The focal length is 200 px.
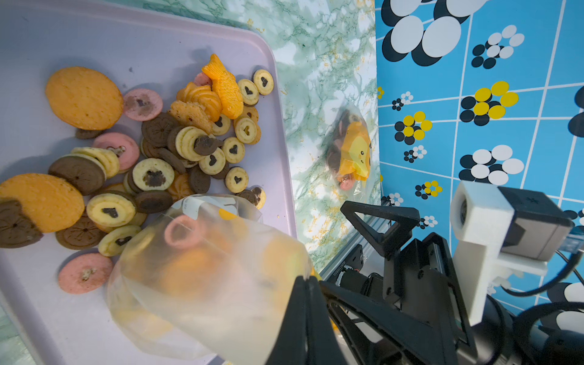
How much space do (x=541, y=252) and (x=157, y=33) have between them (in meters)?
0.331

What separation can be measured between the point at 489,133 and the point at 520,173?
0.108m

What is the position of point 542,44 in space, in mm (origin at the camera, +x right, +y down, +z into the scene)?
(461, -227, 388)

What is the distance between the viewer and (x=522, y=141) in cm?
44.7

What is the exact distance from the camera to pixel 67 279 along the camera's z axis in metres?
0.164

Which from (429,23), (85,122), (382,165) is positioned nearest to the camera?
(85,122)

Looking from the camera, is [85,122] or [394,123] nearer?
[85,122]

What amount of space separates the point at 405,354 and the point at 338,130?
1.168ft

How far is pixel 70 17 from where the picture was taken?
156 mm

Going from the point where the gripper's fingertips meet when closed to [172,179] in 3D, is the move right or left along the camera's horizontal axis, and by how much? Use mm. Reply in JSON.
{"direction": "left", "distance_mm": 124}

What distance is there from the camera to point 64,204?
15.2 cm

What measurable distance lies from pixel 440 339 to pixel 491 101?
537mm

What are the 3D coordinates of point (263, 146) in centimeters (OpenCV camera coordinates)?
(-5.5, -3.5, 29.8)

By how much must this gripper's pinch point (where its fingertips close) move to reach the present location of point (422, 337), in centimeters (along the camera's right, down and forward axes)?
(7.4, 4.5, 3.0)

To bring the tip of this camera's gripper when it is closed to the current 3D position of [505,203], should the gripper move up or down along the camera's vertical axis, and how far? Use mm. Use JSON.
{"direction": "up", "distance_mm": 32}

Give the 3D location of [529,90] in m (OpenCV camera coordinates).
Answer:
(0.466, -0.154, 0.417)

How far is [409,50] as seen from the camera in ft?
1.752

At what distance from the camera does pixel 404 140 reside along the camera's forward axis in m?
0.614

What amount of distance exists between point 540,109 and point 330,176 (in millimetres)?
442

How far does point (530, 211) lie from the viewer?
0.114 metres

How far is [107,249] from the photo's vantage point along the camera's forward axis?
0.574 ft

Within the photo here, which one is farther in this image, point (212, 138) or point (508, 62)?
point (508, 62)

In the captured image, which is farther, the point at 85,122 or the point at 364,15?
the point at 364,15

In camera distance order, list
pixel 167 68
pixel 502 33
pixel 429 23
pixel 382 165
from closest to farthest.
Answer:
1. pixel 167 68
2. pixel 502 33
3. pixel 429 23
4. pixel 382 165

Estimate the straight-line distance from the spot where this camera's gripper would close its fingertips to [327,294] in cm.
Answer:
6.7

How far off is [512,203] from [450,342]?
0.088 metres

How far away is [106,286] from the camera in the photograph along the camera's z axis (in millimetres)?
186
